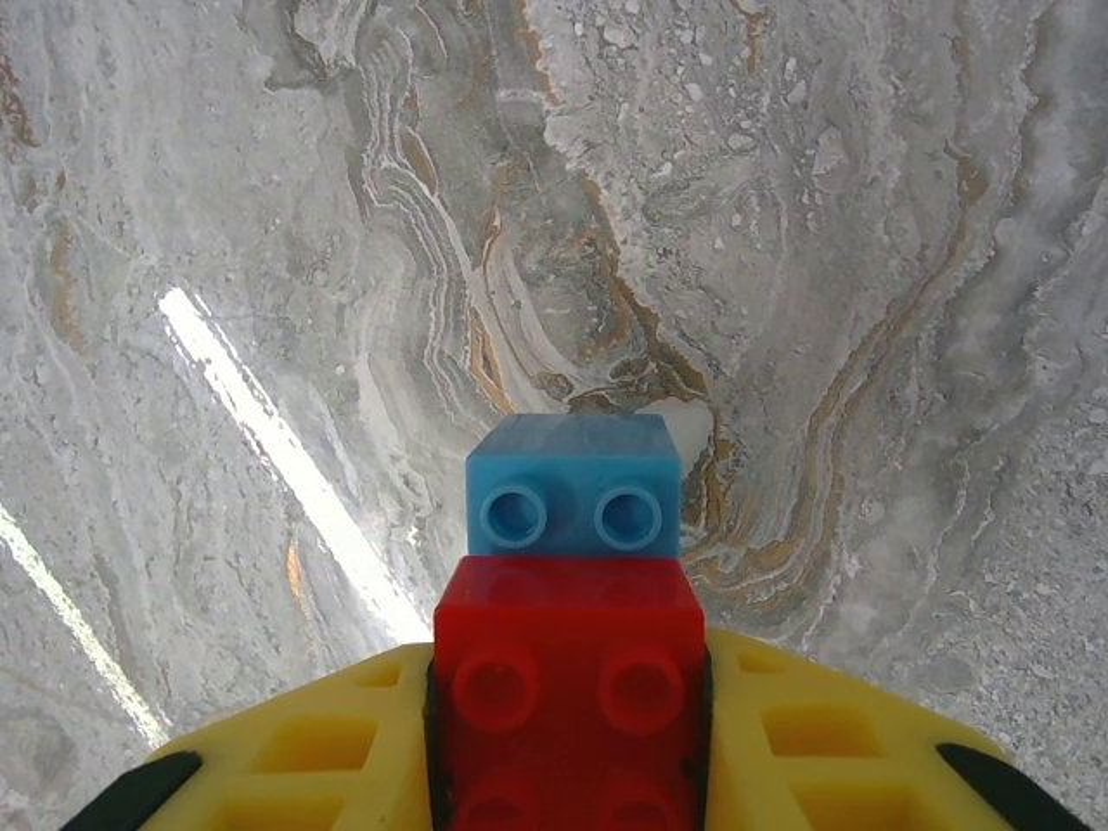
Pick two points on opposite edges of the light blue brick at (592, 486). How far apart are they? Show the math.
True size: about 2.9 cm
Opposite edges: (466, 486), (681, 486)
Apparent size = 681 - 466 = 215 px
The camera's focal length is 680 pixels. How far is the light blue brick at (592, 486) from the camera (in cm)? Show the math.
Depth = focal length * true size / apparent size = 680 * 2.9 / 215 = 9.2 cm
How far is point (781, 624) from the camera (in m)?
0.180
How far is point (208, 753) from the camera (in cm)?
6.3
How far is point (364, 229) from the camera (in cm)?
17.2
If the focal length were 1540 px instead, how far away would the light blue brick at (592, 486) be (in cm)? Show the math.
Depth = focal length * true size / apparent size = 1540 * 2.9 / 215 = 20.8 cm
